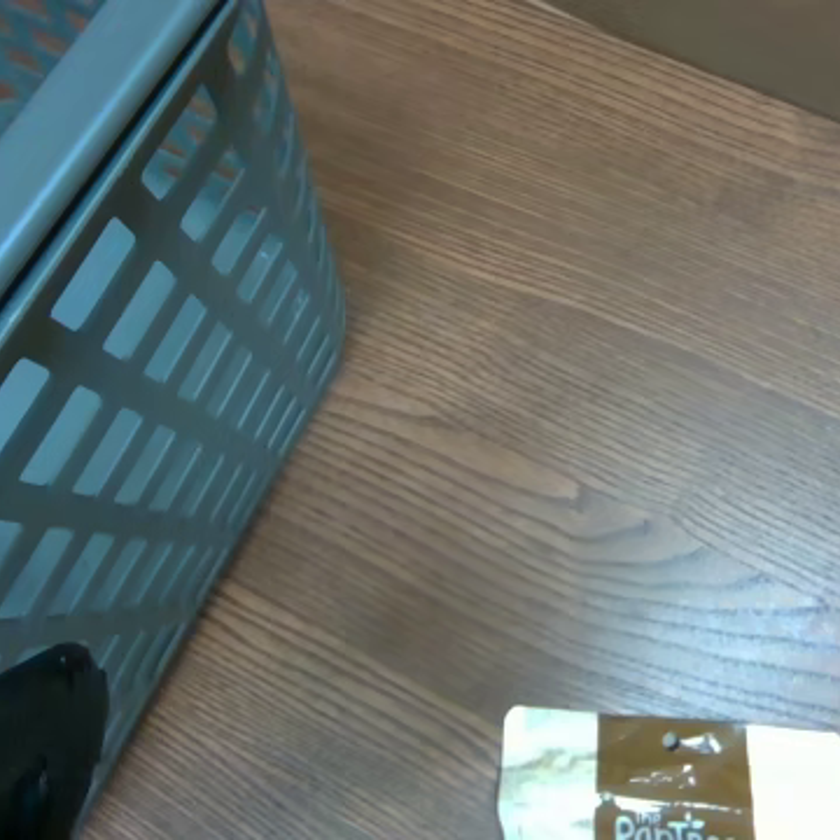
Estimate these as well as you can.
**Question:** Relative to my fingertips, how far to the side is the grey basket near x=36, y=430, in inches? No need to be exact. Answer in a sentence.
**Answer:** The off-center distance of the grey basket near x=36, y=430 from the gripper centerline is 4in left.

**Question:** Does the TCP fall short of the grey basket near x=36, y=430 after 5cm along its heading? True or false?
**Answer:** true

